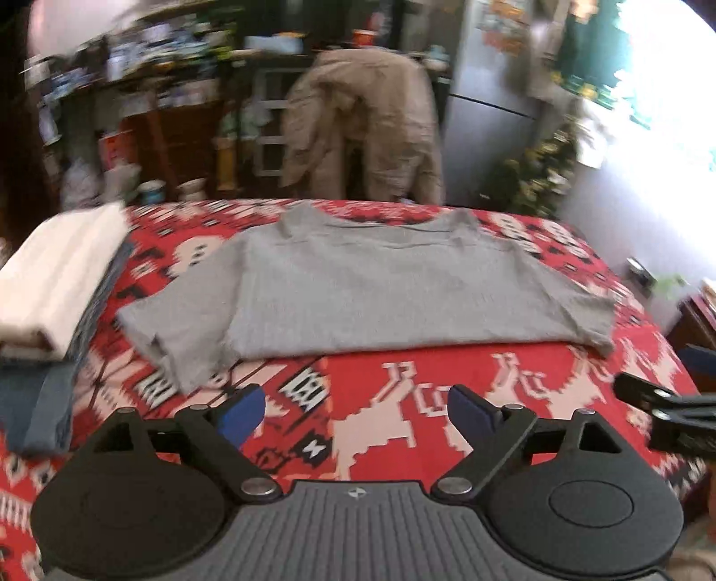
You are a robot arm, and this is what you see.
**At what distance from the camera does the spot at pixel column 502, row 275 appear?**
Somewhere near 0.408 metres.

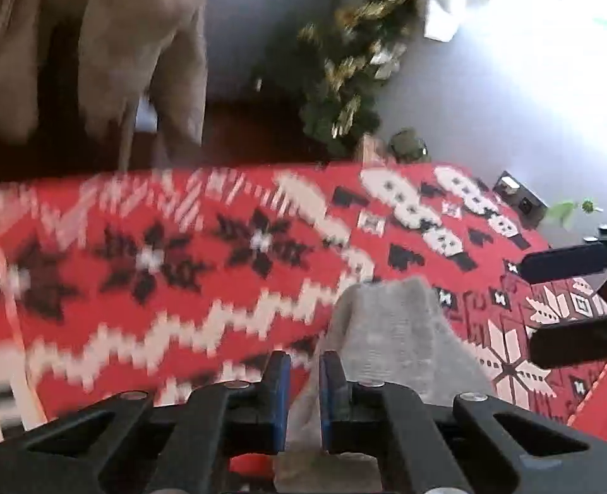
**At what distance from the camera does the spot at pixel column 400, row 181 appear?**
Somewhere near 0.475 metres.

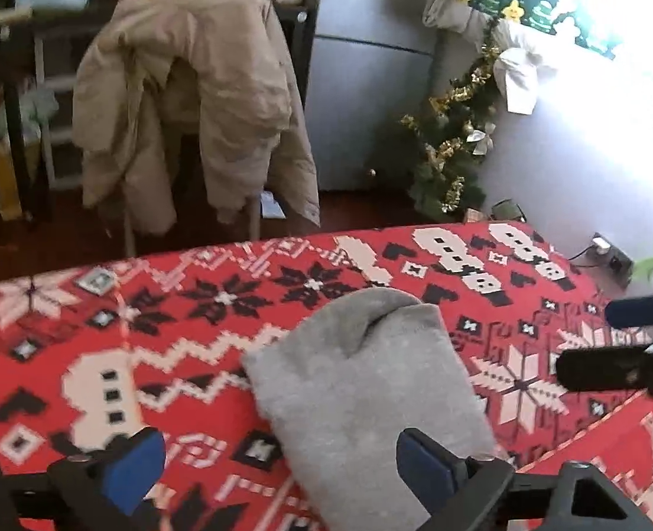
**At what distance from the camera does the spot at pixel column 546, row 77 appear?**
Somewhere near 1.184 metres.

